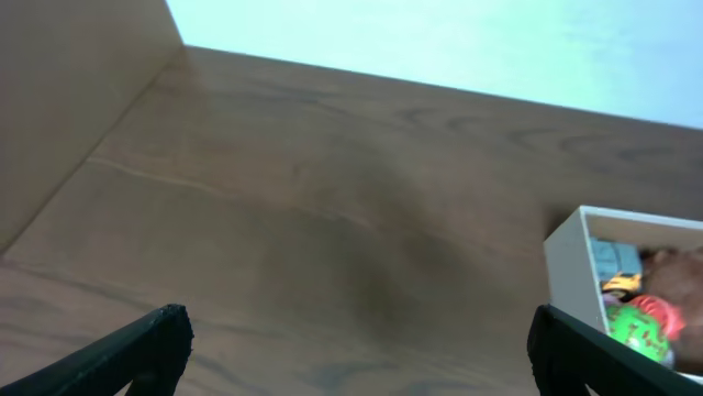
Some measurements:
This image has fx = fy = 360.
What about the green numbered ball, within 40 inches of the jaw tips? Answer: yes
